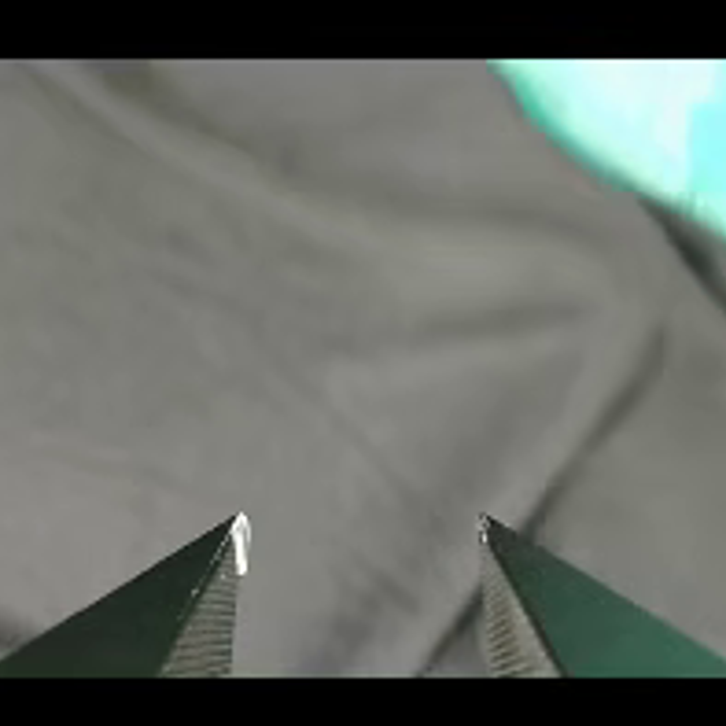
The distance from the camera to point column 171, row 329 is 341 millimetres.
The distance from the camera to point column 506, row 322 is 298 millimetres.
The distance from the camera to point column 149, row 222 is 333 millimetres.
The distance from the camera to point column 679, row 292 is 277 millimetres.
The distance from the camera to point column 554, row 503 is 308 millimetres.
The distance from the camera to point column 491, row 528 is 155 millimetres.
